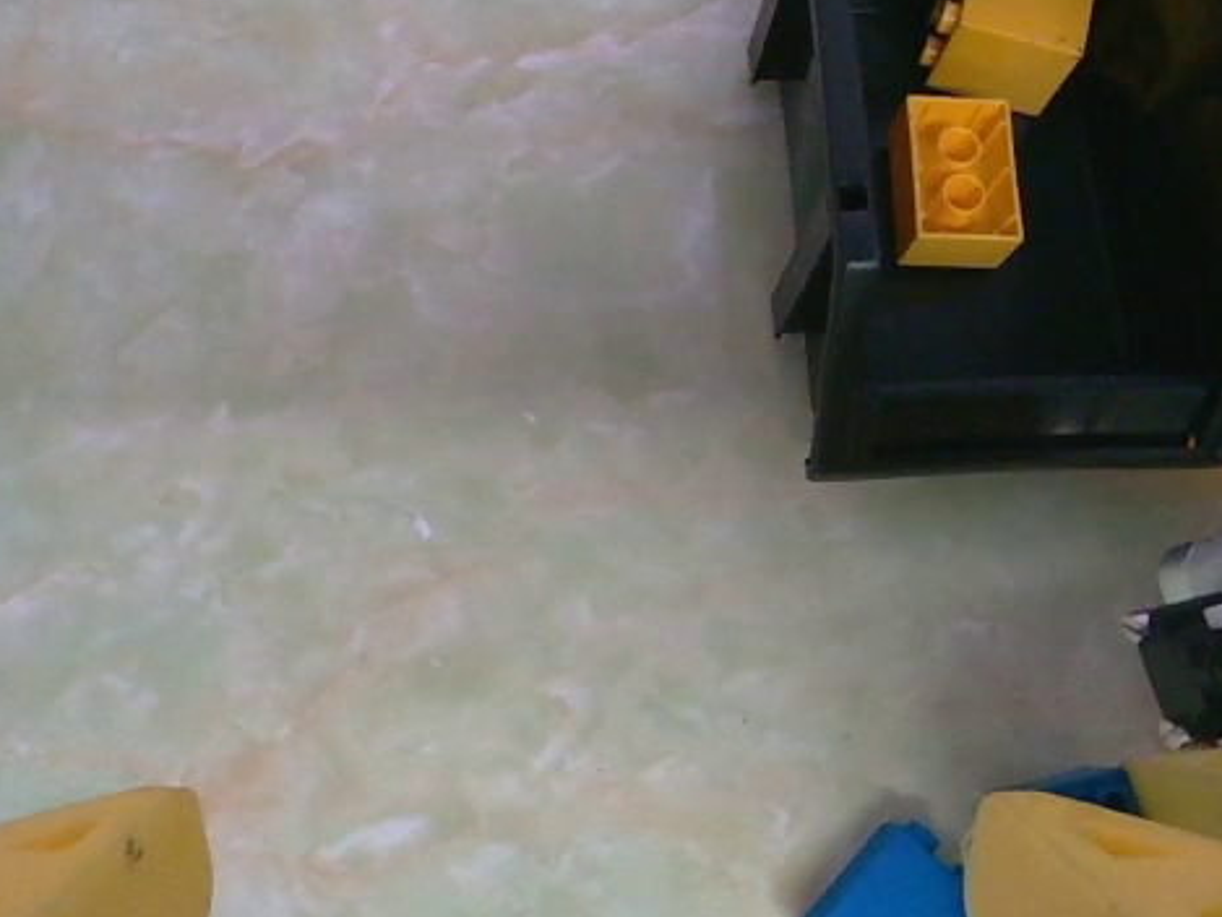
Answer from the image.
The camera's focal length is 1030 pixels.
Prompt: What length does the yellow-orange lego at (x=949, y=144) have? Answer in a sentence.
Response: The span of the yellow-orange lego at (x=949, y=144) along its longest direction is 5.2 cm.

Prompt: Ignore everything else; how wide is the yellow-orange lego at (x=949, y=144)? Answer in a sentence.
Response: The real-world width of the yellow-orange lego at (x=949, y=144) is close to 3.6 cm.

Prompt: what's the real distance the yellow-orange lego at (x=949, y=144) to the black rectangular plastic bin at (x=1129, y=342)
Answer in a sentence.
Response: The black rectangular plastic bin at (x=1129, y=342) lies at a distance from the yellow-orange lego at (x=949, y=144) of about 8.2 cm.

